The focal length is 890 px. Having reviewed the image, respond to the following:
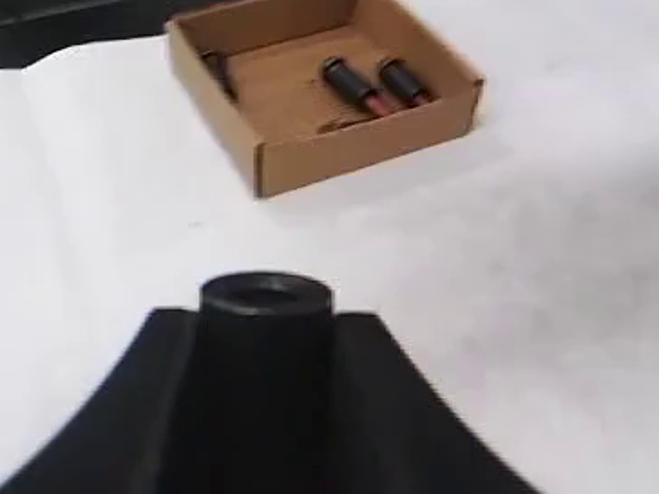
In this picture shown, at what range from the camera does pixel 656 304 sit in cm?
48.0

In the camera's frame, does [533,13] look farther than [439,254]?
Yes

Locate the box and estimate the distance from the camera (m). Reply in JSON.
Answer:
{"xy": [372, 154], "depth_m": 0.540}

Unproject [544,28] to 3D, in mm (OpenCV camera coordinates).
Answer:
(160, -163, 668)

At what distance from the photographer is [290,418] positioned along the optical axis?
4.36 inches

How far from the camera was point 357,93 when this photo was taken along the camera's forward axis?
0.579 metres

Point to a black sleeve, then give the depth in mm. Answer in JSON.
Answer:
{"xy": [263, 437], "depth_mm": 111}

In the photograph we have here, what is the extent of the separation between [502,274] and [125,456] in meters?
0.423

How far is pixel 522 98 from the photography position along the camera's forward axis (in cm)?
60.4

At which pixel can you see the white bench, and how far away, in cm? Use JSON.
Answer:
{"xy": [616, 286], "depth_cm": 48.8}

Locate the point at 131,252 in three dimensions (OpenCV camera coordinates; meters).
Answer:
(-0.108, 0.003, 0.486)

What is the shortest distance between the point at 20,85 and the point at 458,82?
295 mm

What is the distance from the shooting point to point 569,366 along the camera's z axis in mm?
450

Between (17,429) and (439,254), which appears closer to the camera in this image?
(17,429)

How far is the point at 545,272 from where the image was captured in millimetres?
492

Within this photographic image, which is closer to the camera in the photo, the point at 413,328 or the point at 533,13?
the point at 413,328

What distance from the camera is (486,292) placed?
48.0cm

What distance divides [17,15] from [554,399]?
1830mm

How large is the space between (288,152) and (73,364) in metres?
0.165

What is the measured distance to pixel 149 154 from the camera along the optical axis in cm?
54.4
